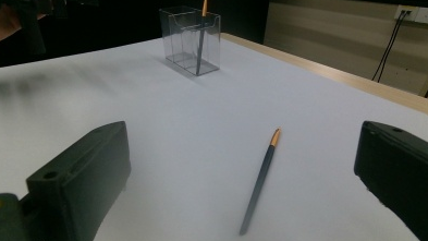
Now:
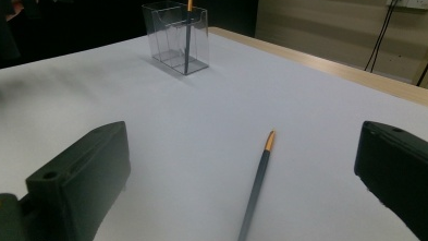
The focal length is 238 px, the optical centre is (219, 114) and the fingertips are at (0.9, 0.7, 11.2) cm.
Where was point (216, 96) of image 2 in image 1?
[225, 96]
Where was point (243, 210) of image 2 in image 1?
[243, 209]
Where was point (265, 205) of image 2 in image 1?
[265, 204]
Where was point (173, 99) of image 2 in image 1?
[185, 98]
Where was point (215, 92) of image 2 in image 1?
[224, 92]
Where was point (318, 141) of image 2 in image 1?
[321, 141]
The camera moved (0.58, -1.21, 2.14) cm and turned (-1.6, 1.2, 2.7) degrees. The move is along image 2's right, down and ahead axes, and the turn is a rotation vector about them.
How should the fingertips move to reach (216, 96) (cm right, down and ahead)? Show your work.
In image 1: (225, 96)
Lens distortion: small
Without the rotation = (225, 96) rotated by (1.6, -1.2, -2.7) degrees = (219, 89)
Parallax in y = 89 - 96 = -7 px, too small to triangulate
Depth by eye ≈ 35.6 cm
Right of the camera = (x - centre x) · depth / focal length = (216 - 219) · 35.6 / 238 = -0.4 cm
Down from the camera = (y - centre y) · depth / focal length = (96 - 114) · 35.6 / 238 = -2.7 cm
Offset = (right, down, depth) - fingertips = (-0.4, -2.7, 35.6) - (0.9, 0.7, 11.2) = (-1.3, -3.4, 24.4) cm
Is that point where the fingertips would close? no
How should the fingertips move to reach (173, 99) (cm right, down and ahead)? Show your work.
In image 1: (185, 98)
Lens distortion: small
Without the rotation = (185, 98) rotated by (1.6, -1.2, -2.7) degrees = (179, 93)
Parallax in x = 179 - 173 = 6 px, too small to triangulate
Depth by eye ≈ 35.3 cm
Right of the camera = (x - centre x) · depth / focal length = (173 - 219) · 35.3 / 238 = -6.8 cm
Down from the camera = (y - centre y) · depth / focal length = (99 - 114) · 35.3 / 238 = -2.2 cm
Offset = (right, down, depth) - fingertips = (-6.8, -2.2, 35.3) - (0.9, 0.7, 11.2) = (-7.7, -2.9, 24.1) cm
Is that point where the fingertips would close? no
